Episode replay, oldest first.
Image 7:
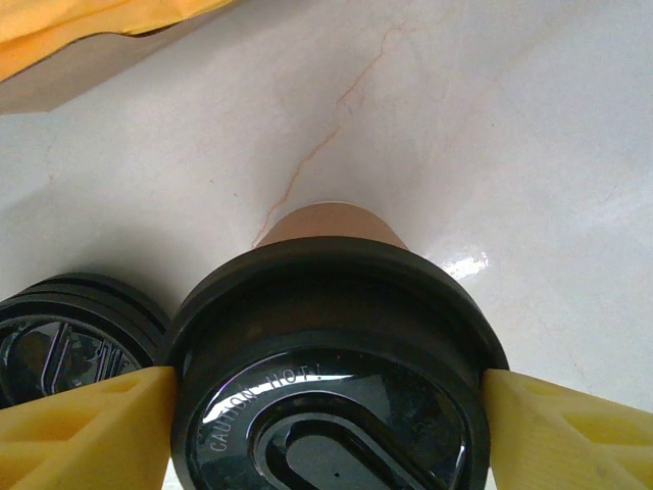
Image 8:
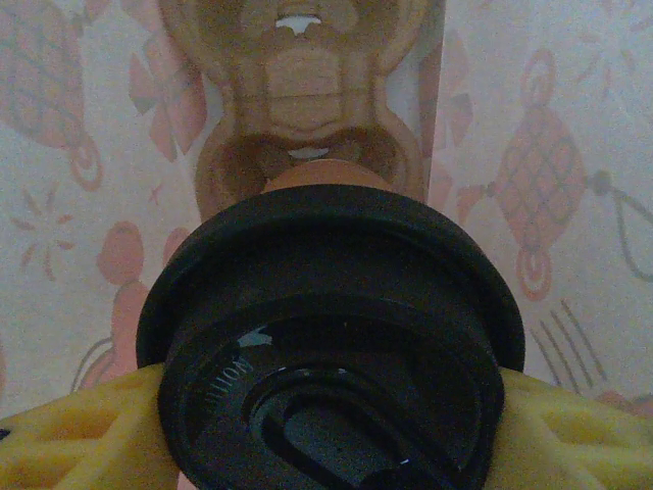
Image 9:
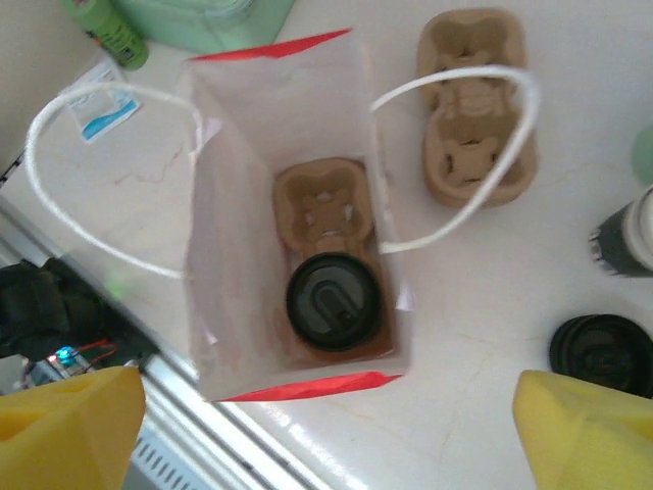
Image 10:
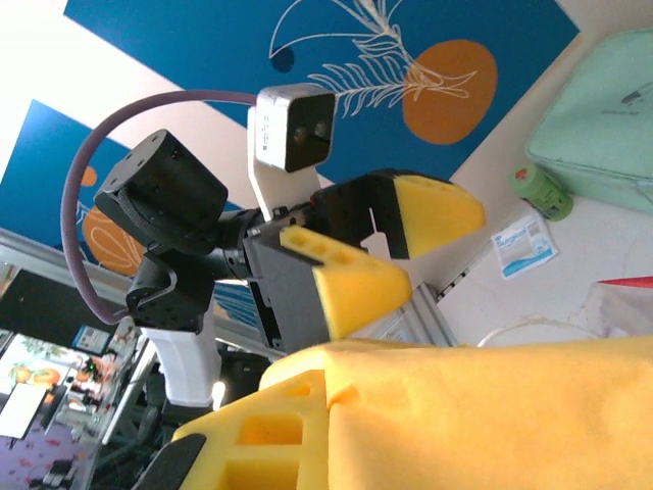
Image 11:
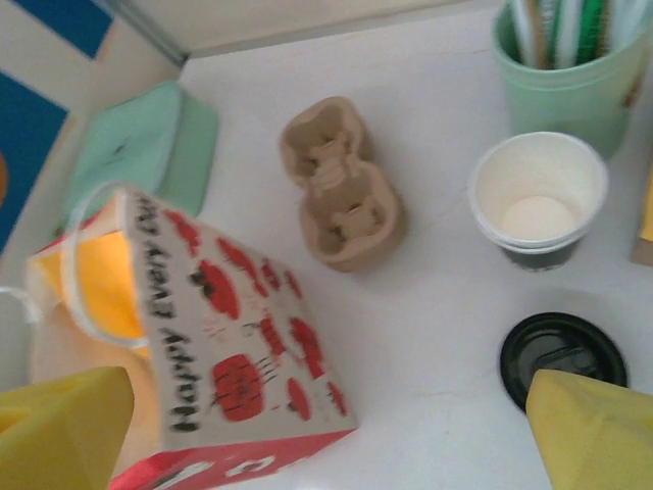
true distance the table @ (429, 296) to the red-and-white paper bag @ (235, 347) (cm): 22.0
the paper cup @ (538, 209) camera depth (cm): 36.2
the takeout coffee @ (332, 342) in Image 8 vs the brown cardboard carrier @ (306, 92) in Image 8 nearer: takeout coffee
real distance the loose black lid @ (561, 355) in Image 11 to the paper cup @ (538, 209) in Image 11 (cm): 12.8
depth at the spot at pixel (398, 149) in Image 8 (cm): 18.6
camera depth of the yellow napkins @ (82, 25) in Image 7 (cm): 10.8
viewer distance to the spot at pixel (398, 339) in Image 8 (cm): 7.0
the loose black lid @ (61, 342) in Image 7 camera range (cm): 16.7
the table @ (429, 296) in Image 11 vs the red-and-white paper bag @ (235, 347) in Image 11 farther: table
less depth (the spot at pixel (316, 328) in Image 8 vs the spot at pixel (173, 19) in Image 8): spot at pixel (316, 328) in Image 8
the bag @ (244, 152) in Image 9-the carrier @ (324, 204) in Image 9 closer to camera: bag
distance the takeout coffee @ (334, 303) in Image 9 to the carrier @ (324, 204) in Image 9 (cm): 17.0
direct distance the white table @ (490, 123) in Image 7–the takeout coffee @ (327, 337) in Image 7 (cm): 12.7
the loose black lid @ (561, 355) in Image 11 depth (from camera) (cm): 32.8
